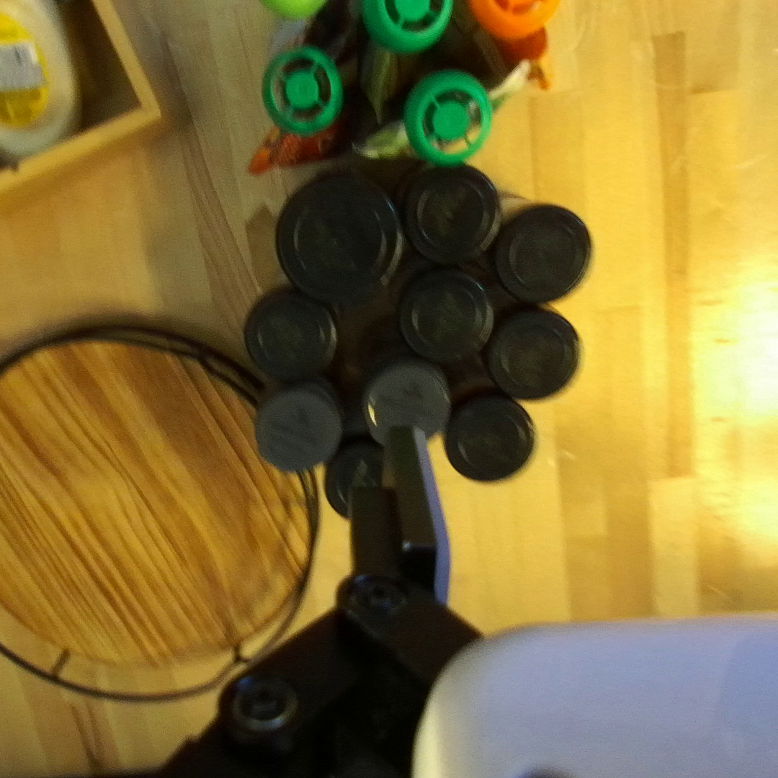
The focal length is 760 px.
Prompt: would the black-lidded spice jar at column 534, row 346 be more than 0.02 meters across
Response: Yep

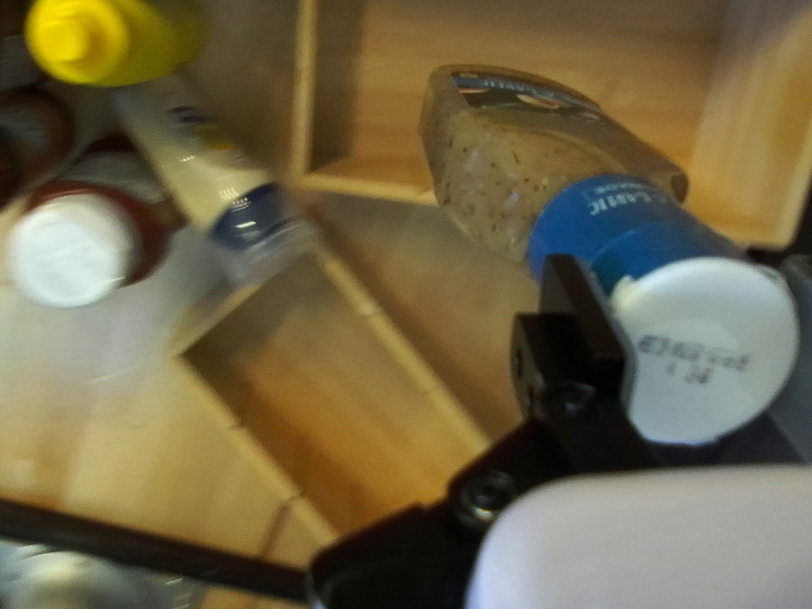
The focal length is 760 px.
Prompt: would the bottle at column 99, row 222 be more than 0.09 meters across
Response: Nope

